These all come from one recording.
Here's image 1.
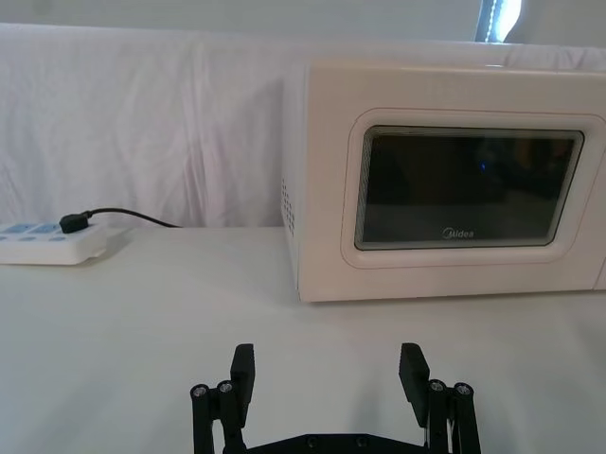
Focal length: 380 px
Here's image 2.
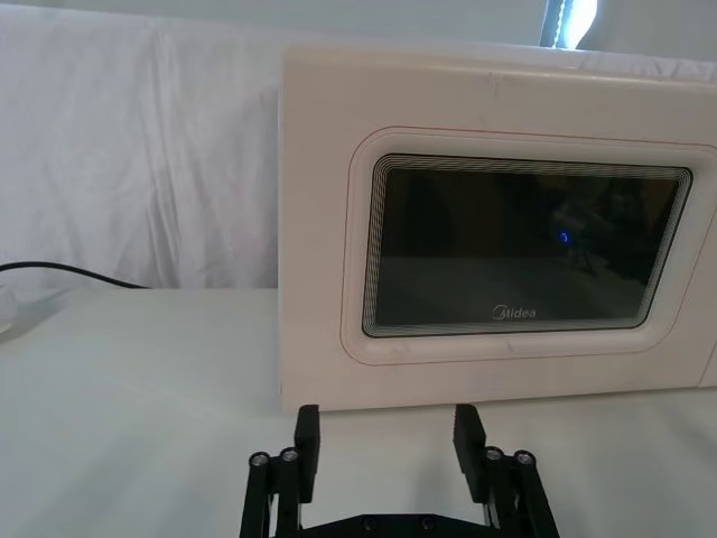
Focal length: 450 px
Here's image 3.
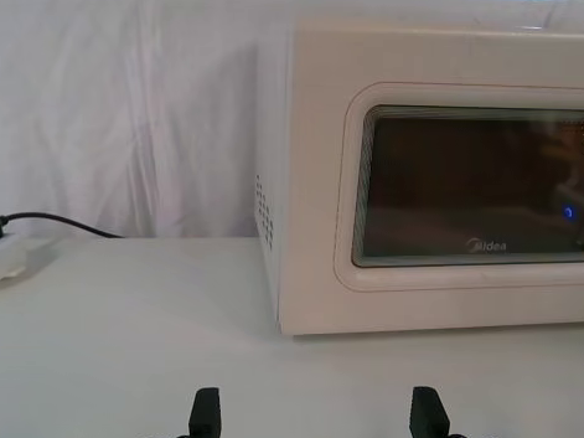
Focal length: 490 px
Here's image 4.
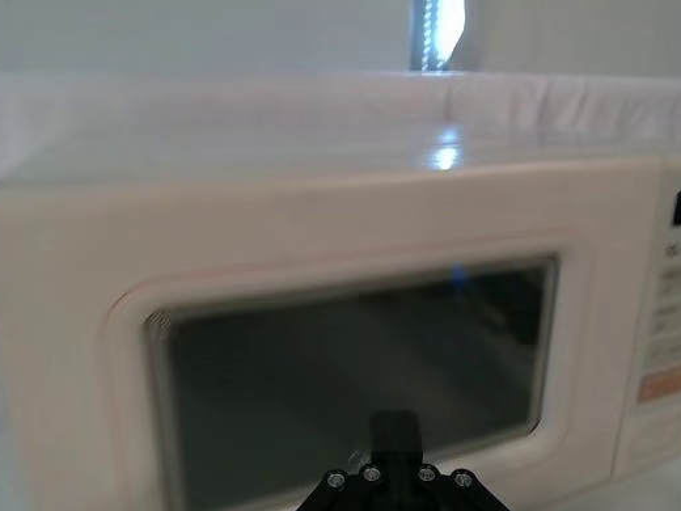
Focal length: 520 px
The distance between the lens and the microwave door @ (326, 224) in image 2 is 26.2 centimeters.
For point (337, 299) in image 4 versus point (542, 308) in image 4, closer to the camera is point (337, 299) in image 4.
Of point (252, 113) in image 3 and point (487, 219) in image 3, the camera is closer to point (487, 219) in image 3.
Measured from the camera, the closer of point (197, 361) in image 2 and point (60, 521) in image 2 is point (60, 521) in image 2.
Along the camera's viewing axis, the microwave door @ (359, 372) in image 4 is 27.4 centimeters out.
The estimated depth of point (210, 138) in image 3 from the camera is 65.3 centimeters.
